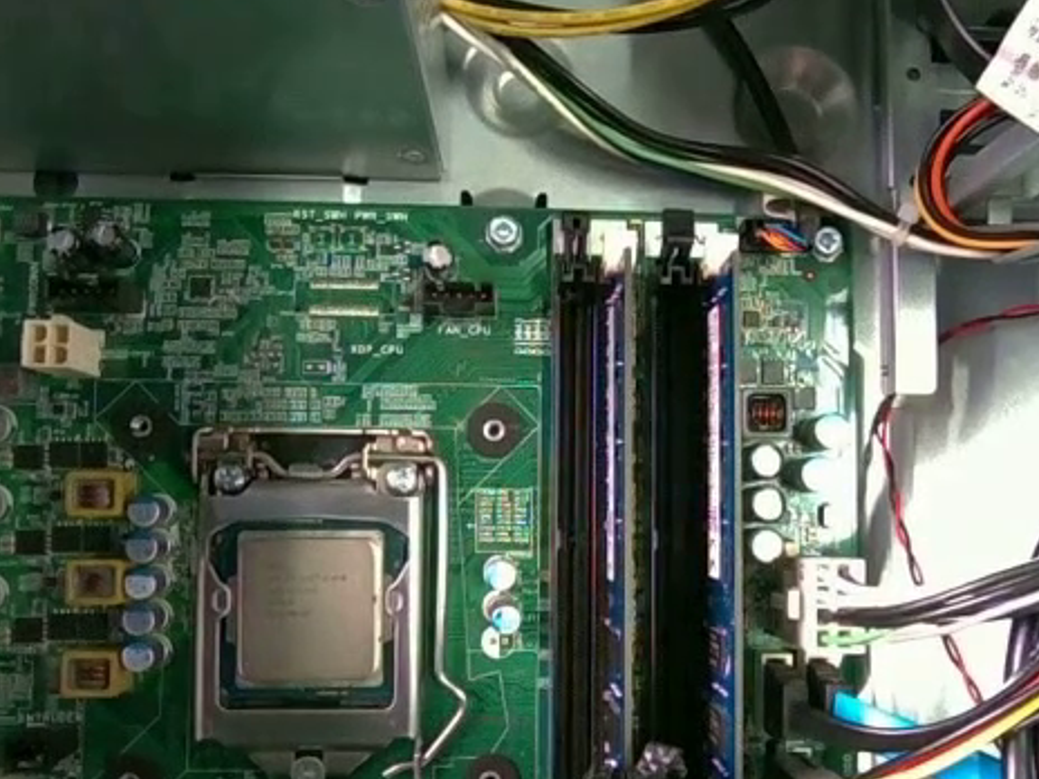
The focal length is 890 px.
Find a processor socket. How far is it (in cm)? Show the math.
Pixel: (307, 583)
Endpoints: (309, 531), (309, 688)
Apparent size = 688 - 531 = 157 px
Real size ≈ 3.2 cm
Depth = focal length * real size / apparent size = 890 * 3.2 / 157 = 18.1 cm
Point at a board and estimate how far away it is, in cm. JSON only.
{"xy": [272, 314], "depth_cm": 19.2}
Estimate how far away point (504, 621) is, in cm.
19.0
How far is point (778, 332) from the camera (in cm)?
19.9
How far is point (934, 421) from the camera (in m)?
0.215
